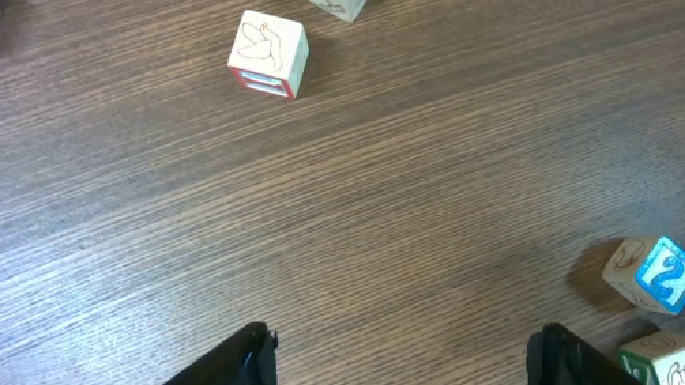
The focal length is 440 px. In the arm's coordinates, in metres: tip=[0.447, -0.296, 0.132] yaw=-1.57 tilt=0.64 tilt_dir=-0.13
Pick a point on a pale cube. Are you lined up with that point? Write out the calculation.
Pale cube: pixel (268, 51)
Going straight down, the gripper lands at: (381, 299)
Offset right in the image ~ -0.059 m
Offset up in the image ~ 0.119 m
Image right, in the arm's axes = (cos(yaw), sin(yaw)) = (cos(-1.57), sin(-1.57)) = (0.001, -1.000)
Image up, in the arm's axes = (-sin(yaw), cos(yaw)) = (1.000, 0.001)
Move = offset right * image right + offset up * image up = -0.059 * (0.001, -1.000) + 0.119 * (1.000, 0.001) = (0.119, 0.059) m
Target = tip + move = (0.447, -0.296) + (0.119, 0.059) = (0.566, -0.237) m
Length of the move = sqrt(0.119**2 + 0.059**2) = 0.133 m
Lined up (within 0.02 m)? 0.133 >= 0.02, so no
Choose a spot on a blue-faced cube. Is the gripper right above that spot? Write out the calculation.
Blue-faced cube: pixel (652, 272)
Going straight down, the gripper lands at: (381, 299)
Offset right in the image ~ 0.133 m
Offset up in the image ~ 0.016 m
Image right, in the arm's axes = (cos(yaw), sin(yaw)) = (cos(-1.57), sin(-1.57)) = (0.001, -1.000)
Image up, in the arm's axes = (-sin(yaw), cos(yaw)) = (1.000, 0.001)
Move = offset right * image right + offset up * image up = 0.133 * (0.001, -1.000) + 0.016 * (1.000, 0.001) = (0.016, -0.133) m
Target = tip + move = (0.447, -0.296) + (0.016, -0.133) = (0.463, -0.429) m
Length of the move = sqrt(0.016**2 + (-0.133)**2) = 0.134 m
Lined up (within 0.02 m)? 0.134 >= 0.02, so no
